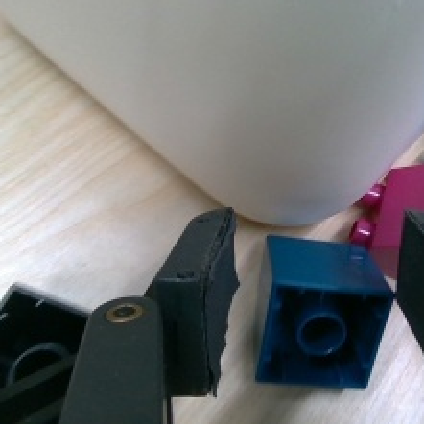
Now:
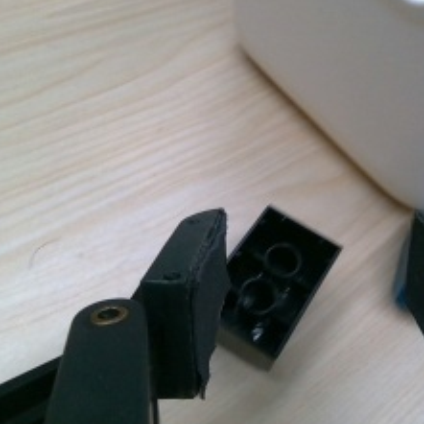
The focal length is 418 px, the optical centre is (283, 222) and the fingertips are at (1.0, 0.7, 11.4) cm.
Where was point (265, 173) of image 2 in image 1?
[53, 203]
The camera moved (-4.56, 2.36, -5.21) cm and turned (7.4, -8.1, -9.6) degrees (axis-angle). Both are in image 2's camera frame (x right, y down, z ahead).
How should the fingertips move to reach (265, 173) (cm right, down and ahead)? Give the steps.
Same point in image 1: (53, 203)
Lens distortion: small
Corrected for the turn = (53, 203) rotated by (-7.4, 8.1, 9.6) degrees = (127, 225)
Shift in x = 127 − 265 = -138 px
Pixels from centre = 127 − 283 = -156 px
Depth = (focal length × move right − pixels from centre × move ahead) ÷ shift = (418 × (-4.56) − (-156) × (-5.21)) ÷ (-138) = (-1906.08 − 812.76) ÷ (-138) = -2718.84 ÷ (-138) = 19.7 cm
Right of the camera = (x − centre x) × depth ÷ focal length = (265 − 283) × 19.7 ÷ 418 = -0.8 cm
Down from the camera = (y − centre y) × depth ÷ focal length = (173 − 222) × 19.7 ÷ 418 = -2.3 cm
Offset = (right, down, depth) − fingertips = (-0.8, -2.3, 19.7) − (1.0, 0.7, 11.4) = (-1.8, -3.0, 8.3) cm
Between the fingers? no
